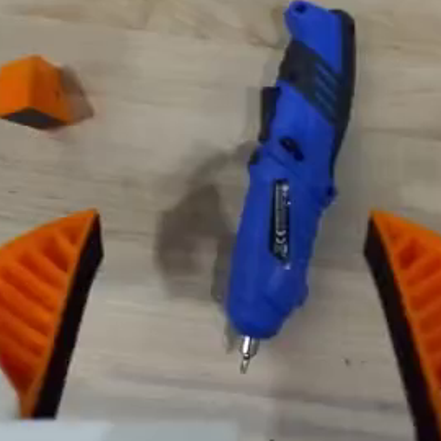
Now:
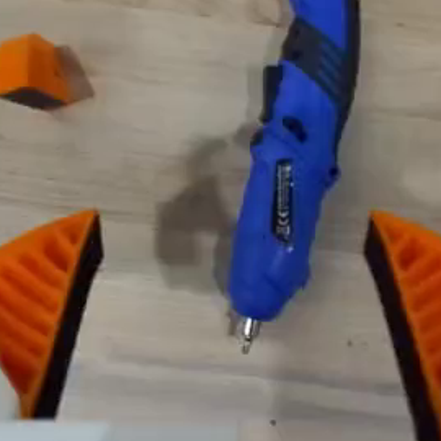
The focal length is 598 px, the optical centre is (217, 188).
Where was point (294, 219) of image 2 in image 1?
[292, 238]
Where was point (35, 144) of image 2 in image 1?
[35, 164]
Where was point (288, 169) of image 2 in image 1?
[285, 188]
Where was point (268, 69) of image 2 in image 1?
[266, 90]
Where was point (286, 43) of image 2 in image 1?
[283, 64]
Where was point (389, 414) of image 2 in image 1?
[388, 432]
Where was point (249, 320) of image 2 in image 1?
[247, 339]
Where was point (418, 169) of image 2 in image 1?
[414, 188]
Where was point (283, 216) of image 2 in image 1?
[280, 235]
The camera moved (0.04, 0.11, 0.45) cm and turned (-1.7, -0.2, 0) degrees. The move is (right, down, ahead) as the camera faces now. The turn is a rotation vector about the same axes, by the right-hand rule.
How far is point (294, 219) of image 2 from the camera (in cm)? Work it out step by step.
Match in image 1: (292, 238)
Lens distortion: small
Corrected for the turn = (292, 238) rotated by (1.7, 0.2, 0) degrees = (294, 220)
Disparity in y = 220 − 219 = 1 px, too small to triangulate
Depth by eye ≈ 34.6 cm
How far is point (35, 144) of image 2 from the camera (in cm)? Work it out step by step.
Match in image 1: (35, 164)
Lens distortion: small
Corrected for the turn = (35, 164) rotated by (1.7, 0.2, 0) degrees = (37, 146)
Disparity in x = 37 − 35 = 2 px, too small to triangulate
Depth by eye ≈ 38.9 cm
